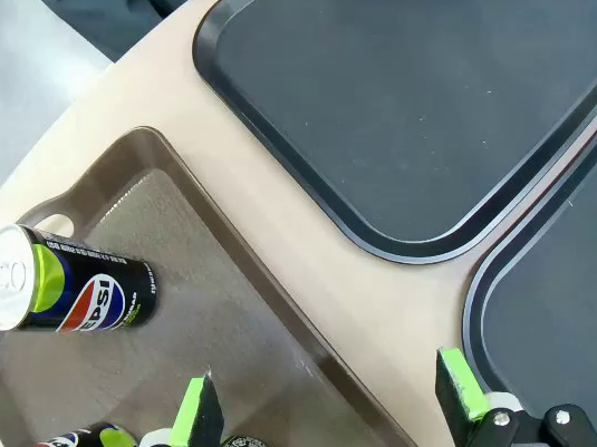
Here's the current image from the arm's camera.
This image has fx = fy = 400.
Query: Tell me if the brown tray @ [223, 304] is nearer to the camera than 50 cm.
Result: Yes
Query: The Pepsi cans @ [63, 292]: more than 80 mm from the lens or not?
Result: Yes
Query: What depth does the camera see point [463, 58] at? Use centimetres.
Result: 25.2 cm
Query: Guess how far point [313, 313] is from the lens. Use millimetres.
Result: 240 mm
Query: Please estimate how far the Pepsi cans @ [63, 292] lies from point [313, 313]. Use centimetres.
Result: 14.3 cm
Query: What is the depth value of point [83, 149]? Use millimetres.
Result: 296 mm
